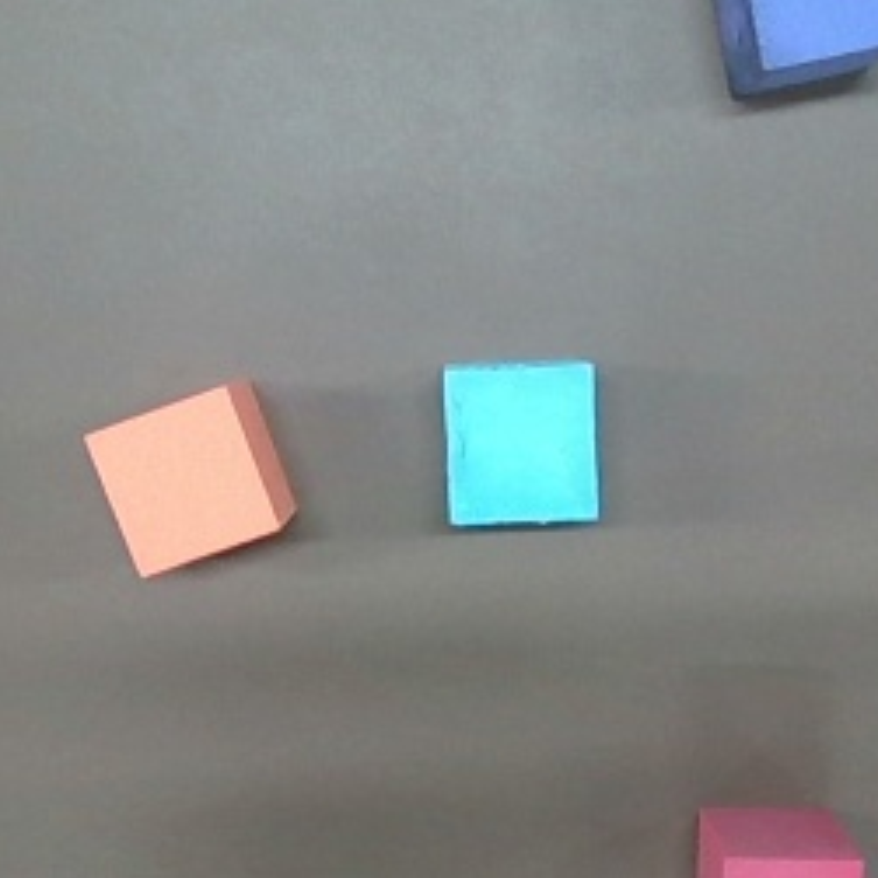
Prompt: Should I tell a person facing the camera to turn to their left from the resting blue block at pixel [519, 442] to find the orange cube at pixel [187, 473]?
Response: no

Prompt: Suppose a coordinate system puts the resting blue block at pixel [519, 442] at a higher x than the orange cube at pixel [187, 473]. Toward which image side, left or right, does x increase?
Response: right

